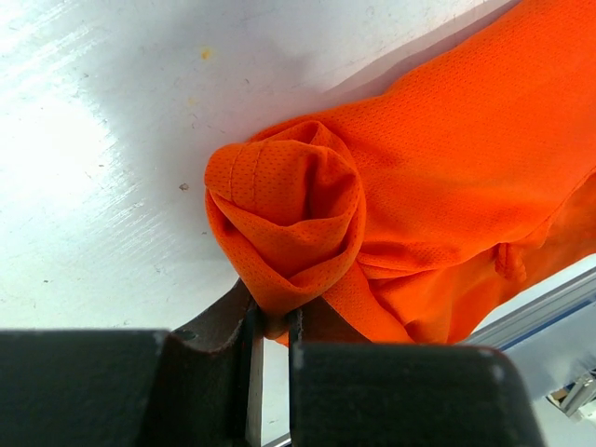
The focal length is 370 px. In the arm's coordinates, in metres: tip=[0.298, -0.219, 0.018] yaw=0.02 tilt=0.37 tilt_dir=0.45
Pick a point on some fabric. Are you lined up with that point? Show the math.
Fabric: pixel (416, 204)
Where the gripper would land: (274, 250)
Gap right in the image: about 0.053 m
Gap up in the image: about 0.026 m
Image right, in the arm's axes = (cos(yaw), sin(yaw)) = (cos(0.02), sin(0.02)) = (1.000, 0.020)
Image up, in the arm's axes = (-sin(yaw), cos(yaw)) = (-0.020, 1.000)
Move = gap right * image right + gap up * image up = 0.053 * (1.000, 0.020) + 0.026 * (-0.020, 1.000) = (0.052, 0.027) m
New position = tip + move = (0.298, -0.219) + (0.052, 0.027) = (0.350, -0.192) m
Distance to move = sqrt(0.052^2 + 0.027^2) = 0.059 m
Lined up (within 0.02 m)? 0.059 >= 0.02, so no
